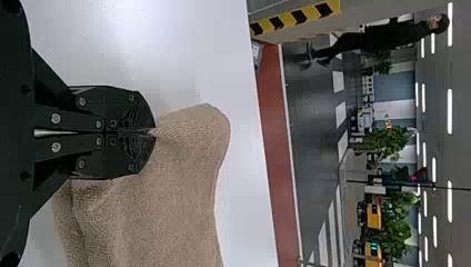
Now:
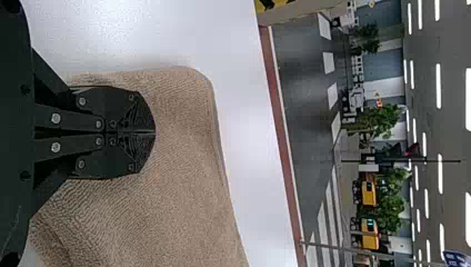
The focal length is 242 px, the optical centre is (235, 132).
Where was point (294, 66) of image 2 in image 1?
[303, 84]
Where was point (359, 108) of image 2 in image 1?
[367, 128]
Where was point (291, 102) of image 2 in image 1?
[297, 119]
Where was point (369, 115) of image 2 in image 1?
[377, 136]
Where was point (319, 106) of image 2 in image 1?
[326, 124]
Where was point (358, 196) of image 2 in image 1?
[362, 218]
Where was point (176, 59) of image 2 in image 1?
[169, 88]
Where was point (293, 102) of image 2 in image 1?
[299, 119]
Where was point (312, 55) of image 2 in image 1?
[321, 74]
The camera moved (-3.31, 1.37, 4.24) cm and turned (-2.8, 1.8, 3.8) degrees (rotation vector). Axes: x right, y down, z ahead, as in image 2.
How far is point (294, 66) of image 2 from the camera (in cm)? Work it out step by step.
Match in image 1: (303, 84)
Lens distortion: small
With the camera's turn undone = (303, 84) rotated by (2.8, -1.8, -3.8) degrees = (292, 68)
Disparity in x = 292 - 294 = -2 px, too small to triangulate
Depth by eye ≈ 378.4 cm
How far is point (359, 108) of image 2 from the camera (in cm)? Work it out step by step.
Match in image 1: (367, 128)
Lens distortion: small
With the camera's turn undone = (367, 128) rotated by (2.8, -1.8, -3.8) degrees = (357, 108)
Disparity in x = 357 - 359 = -2 px, too small to triangulate
Depth by eye ≈ 877.5 cm
